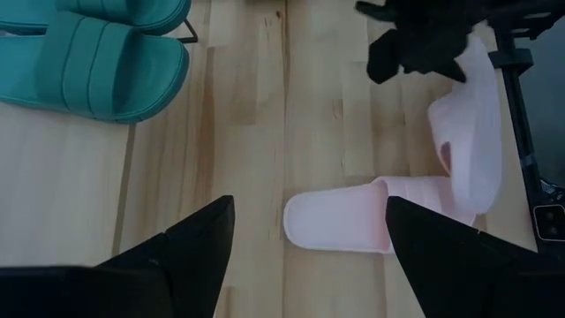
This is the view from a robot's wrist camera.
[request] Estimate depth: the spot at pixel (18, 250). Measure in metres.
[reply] 0.300 metres.
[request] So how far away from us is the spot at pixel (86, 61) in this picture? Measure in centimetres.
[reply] 28.3 centimetres.
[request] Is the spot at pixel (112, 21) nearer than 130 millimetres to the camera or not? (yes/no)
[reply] No.
